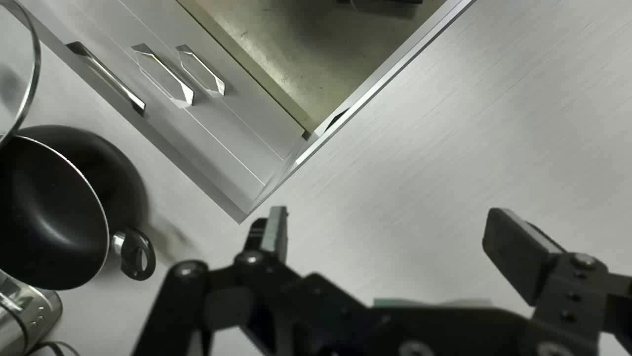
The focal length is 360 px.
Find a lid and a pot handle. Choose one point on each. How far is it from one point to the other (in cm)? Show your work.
Lid: at (20, 53), depth ≈ 54.3 cm
Pot handle: at (137, 246), depth ≈ 52.8 cm
Difference in the image plane ≈ 33.8 cm
Depth difference = 54.3 - 52.8 = 1.5 cm
Distance = √(difference in the image plane² + depth difference²) = √(33.8² + 1.5²) = 33.8 cm
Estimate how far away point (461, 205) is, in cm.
54.3
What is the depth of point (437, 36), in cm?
47.0
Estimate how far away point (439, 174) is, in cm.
53.1
